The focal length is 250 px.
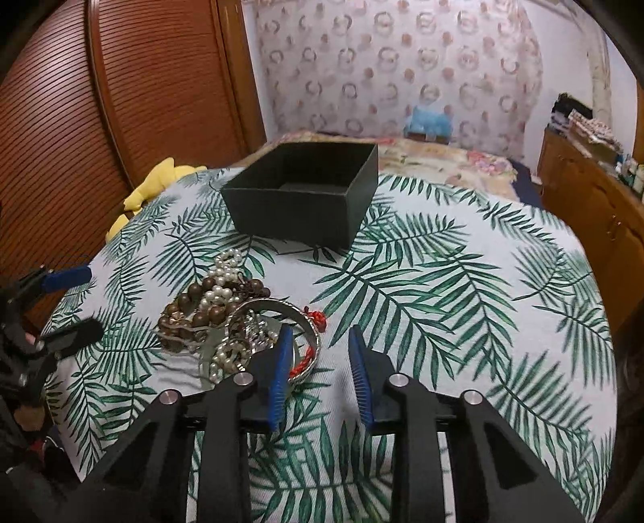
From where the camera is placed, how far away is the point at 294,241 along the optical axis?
0.237 meters

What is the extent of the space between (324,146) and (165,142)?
95.6 cm

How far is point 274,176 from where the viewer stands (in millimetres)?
295

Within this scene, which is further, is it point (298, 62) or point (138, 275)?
point (298, 62)

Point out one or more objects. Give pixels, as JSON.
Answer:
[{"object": "wooden slatted door", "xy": [121, 100]}, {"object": "silver bangle", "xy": [306, 322]}]

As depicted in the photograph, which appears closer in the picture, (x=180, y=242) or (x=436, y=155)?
(x=180, y=242)

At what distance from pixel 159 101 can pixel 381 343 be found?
1.186 metres

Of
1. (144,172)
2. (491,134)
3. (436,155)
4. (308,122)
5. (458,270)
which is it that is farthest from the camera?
(308,122)

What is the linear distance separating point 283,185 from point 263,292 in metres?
0.187

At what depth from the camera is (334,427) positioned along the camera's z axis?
0.400 ft

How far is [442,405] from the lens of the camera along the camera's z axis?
68 mm

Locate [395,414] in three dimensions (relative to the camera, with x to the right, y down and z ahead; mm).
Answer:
(23, 45, 66)

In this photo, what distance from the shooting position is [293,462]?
109mm

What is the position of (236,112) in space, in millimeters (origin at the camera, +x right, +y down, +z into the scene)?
(-478, -901, 1138)

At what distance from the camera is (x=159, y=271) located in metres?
0.239

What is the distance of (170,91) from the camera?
72.2 centimetres

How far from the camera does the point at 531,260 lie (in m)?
0.178

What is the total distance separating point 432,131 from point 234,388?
2006 mm
